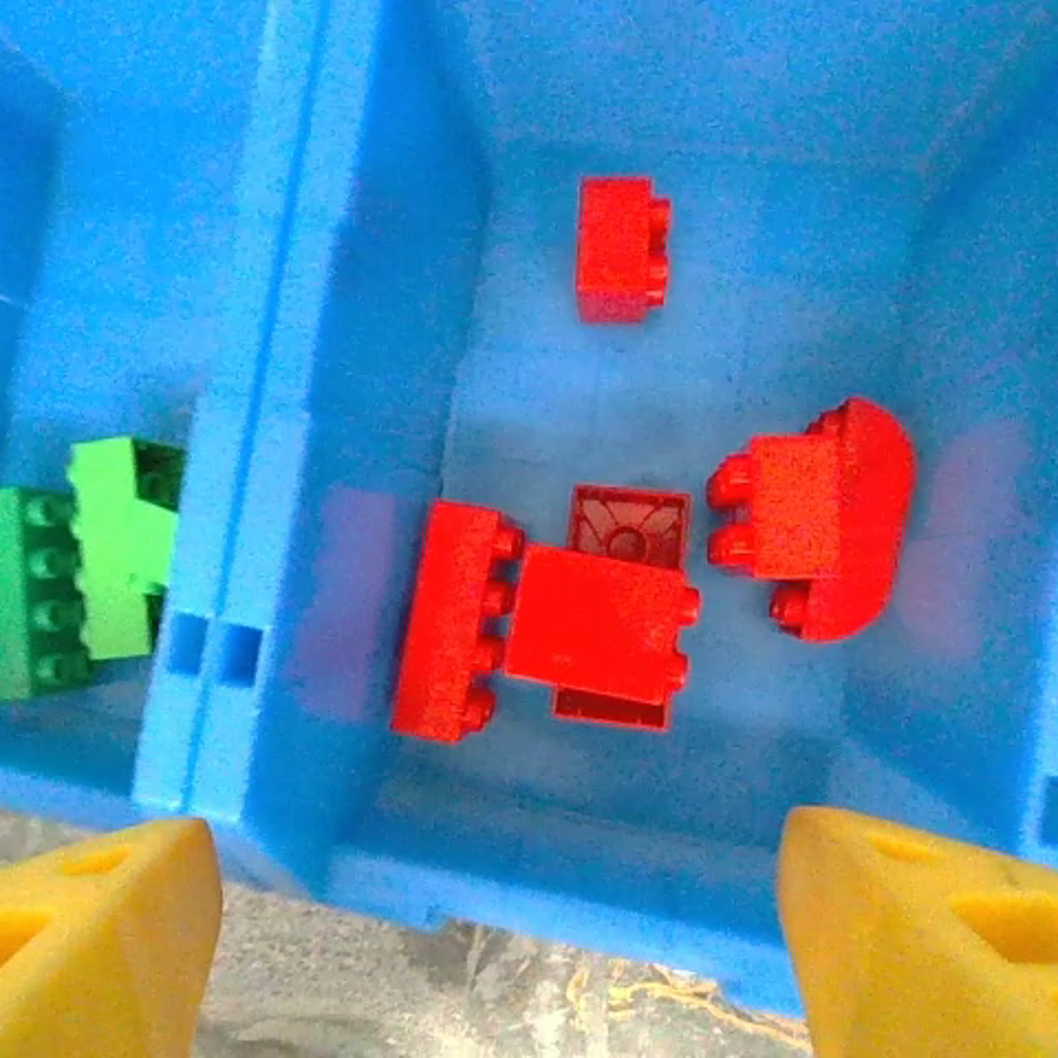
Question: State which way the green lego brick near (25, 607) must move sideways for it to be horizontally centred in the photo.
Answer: right

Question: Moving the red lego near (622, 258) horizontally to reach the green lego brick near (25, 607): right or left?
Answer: left

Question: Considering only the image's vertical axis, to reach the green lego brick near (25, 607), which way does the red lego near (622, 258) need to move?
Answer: down

